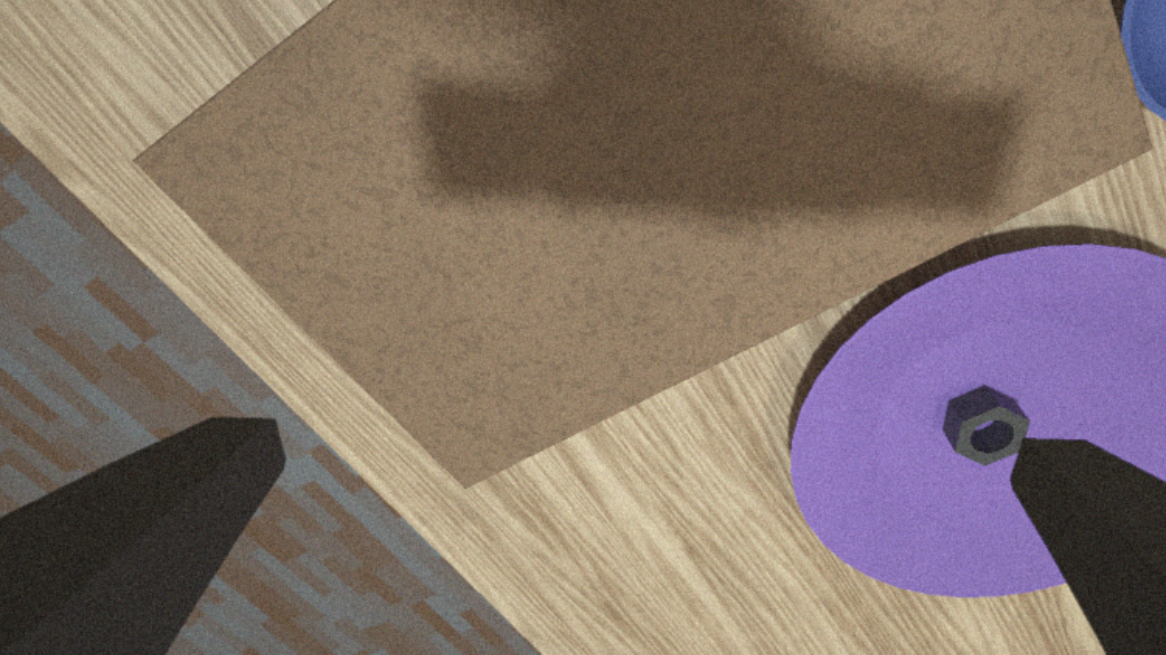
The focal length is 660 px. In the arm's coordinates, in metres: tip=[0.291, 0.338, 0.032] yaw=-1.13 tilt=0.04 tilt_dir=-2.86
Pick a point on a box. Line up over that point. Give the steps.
Box: pixel (645, 143)
Going straight down, the gripper lands at: (659, 169)
Error right in the image ≈ -0.004 m
Error up in the image ≈ 0.008 m
Image right, in the arm's axes = (cos(yaw), sin(yaw)) = (cos(-1.13), sin(-1.13)) = (0.427, -0.904)
Image up, in the arm's axes = (-sin(yaw), cos(yaw)) = (0.904, 0.427)
Move = error right · image right + error up · image up = -0.004 · (0.427, -0.904) + 0.008 · (0.904, 0.427) = (0.006, 0.007) m
Goal = tip + move = (0.291, 0.338) + (0.006, 0.007) = (0.297, 0.345) m
Distance to move = √(0.006² + 0.007²) = 0.009 m
Already lined up (within 0.02 m)? 0.009 < 0.02, so yes
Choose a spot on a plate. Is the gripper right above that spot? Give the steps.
Plate: pixel (1062, 362)
Going straight down, the gripper lands at: (659, 169)
Error right in the image ≈ 0.195 m
Error up in the image ≈ -0.117 m
Image right, in the arm's axes = (cos(yaw), sin(yaw)) = (cos(-1.13), sin(-1.13)) = (0.427, -0.904)
Image up, in the arm's axes = (-sin(yaw), cos(yaw)) = (0.904, 0.427)
Move = error right · image right + error up · image up = 0.195 · (0.427, -0.904) + (-0.117) · (0.904, 0.427) = (-0.023, -0.226) m
Goal = tip + move = (0.291, 0.338) + (-0.023, -0.226) = (0.268, 0.112) m
Distance to move = √((-0.023)² + (-0.226)²) = 0.227 m
Lined up (within 0.02 m)? 0.227 ≥ 0.02, so no
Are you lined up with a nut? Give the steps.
Nut: pixel (988, 436)
Going straight down, the gripper lands at: (659, 169)
Error right in the image ≈ 0.167 m
Error up in the image ≈ -0.159 m
Image right, in the arm's axes = (cos(yaw), sin(yaw)) = (cos(-1.13), sin(-1.13)) = (0.427, -0.904)
Image up, in the arm's axes = (-sin(yaw), cos(yaw)) = (0.904, 0.427)
Move = error right · image right + error up · image up = 0.167 · (0.427, -0.904) + (-0.159) · (0.904, 0.427) = (-0.072, -0.219) m
Goal = tip + move = (0.291, 0.338) + (-0.072, -0.219) = (0.219, 0.119) m
Distance to move = √((-0.072)² + (-0.219)²) = 0.231 m
Lined up (within 0.02 m)? 0.231 ≥ 0.02, so no
